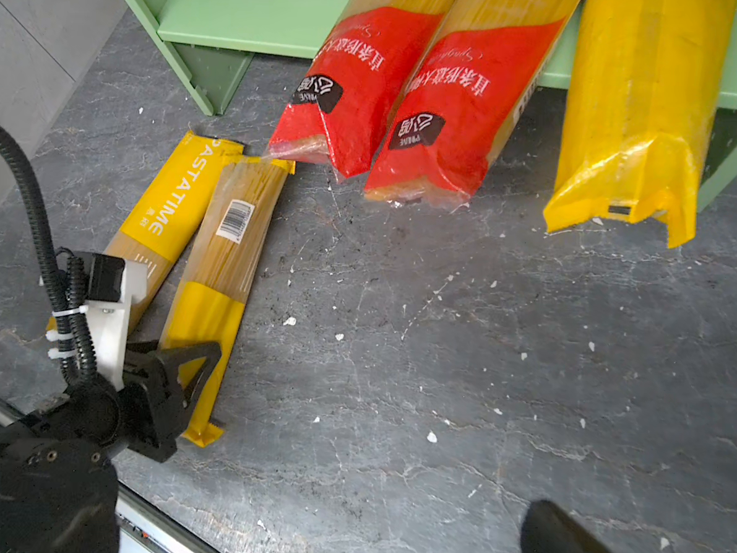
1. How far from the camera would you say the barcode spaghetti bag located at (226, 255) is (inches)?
15.8
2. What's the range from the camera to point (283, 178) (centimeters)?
43.6
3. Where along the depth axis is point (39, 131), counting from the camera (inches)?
23.9
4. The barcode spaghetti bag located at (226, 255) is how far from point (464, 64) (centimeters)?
26.4
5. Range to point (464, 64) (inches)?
10.2
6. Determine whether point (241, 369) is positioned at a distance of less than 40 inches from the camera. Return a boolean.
True
